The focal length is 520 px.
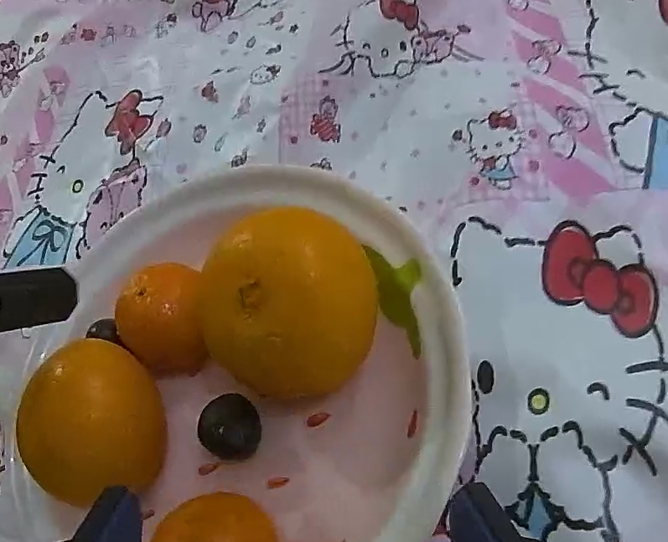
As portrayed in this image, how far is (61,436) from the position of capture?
0.152 meters

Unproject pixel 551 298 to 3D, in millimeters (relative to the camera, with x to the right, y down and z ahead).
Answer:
(71, 7, 158)

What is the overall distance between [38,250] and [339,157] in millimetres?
177

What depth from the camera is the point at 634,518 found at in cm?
11.6

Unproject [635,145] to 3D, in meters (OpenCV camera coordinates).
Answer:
(0.116, -0.053, 0.172)

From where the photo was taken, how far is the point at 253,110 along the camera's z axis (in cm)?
24.4

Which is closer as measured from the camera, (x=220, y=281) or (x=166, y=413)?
(x=220, y=281)

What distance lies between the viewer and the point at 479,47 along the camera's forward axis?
0.228m

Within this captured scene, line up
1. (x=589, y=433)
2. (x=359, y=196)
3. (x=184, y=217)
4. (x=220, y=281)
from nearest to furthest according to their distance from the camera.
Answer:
(x=589, y=433) → (x=220, y=281) → (x=359, y=196) → (x=184, y=217)

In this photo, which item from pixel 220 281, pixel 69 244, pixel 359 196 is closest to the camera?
pixel 220 281

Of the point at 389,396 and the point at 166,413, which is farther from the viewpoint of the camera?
the point at 166,413

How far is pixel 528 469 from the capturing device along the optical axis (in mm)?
134

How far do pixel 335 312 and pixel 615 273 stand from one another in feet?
0.305

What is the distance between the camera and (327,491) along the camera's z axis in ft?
0.537

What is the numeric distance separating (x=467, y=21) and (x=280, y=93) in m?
0.103

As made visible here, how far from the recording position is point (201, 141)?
252 millimetres

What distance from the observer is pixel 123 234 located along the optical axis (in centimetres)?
23.1

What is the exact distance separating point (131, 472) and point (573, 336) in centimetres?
15.8

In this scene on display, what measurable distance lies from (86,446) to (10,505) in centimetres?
9.8

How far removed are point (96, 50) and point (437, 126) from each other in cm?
26.8

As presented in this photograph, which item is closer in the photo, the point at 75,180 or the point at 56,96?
the point at 75,180

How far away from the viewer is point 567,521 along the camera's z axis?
0.122m

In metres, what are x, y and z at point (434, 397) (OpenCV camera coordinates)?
(0.031, 0.038, 0.151)
